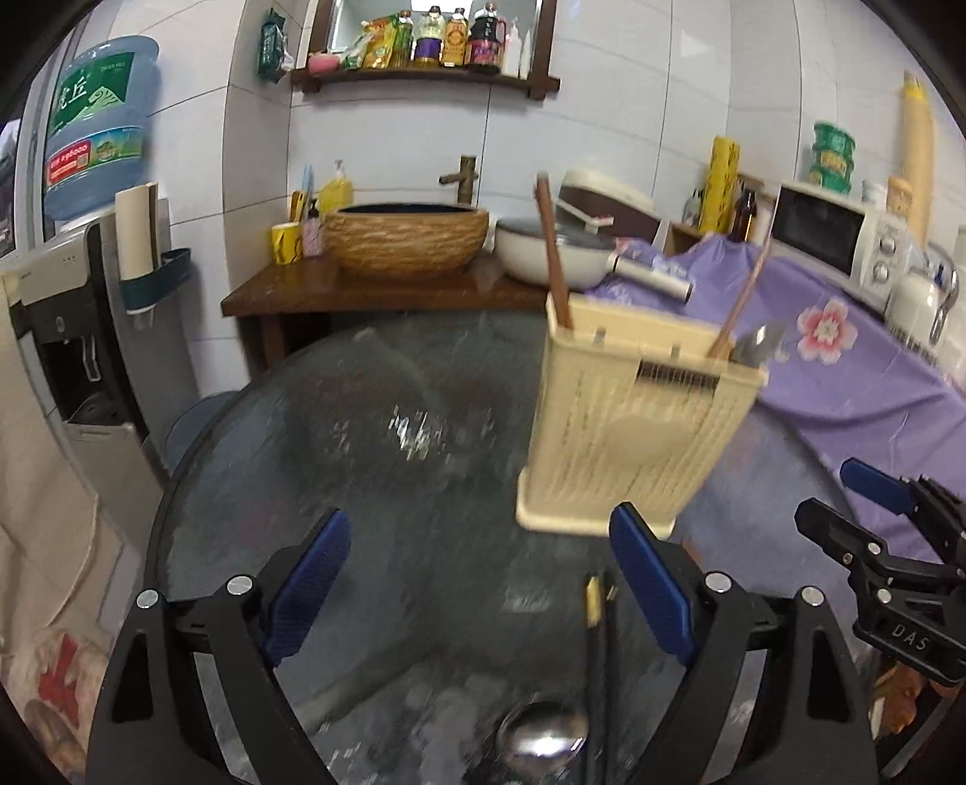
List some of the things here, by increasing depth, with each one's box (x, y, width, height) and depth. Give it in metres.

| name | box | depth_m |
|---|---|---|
| black chopstick | [583, 574, 25, 211] | 0.162 |
| metal spoon | [729, 322, 56, 46] | 0.199 |
| cream plastic utensil holder | [516, 295, 251, 244] | 0.200 |
| wooden utensil | [707, 232, 65, 128] | 0.223 |
| wooden utensil | [535, 173, 38, 157] | 0.225 |
| white frying pan | [494, 219, 199, 83] | 0.709 |
| yellow cup | [270, 222, 32, 43] | 0.815 |

